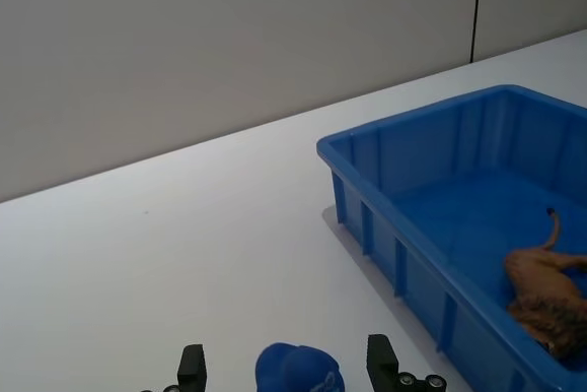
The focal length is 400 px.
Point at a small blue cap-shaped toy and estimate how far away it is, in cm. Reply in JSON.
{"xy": [300, 388], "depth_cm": 18.0}
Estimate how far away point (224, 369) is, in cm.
23.8
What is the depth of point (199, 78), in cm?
47.7
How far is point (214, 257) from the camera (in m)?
0.32
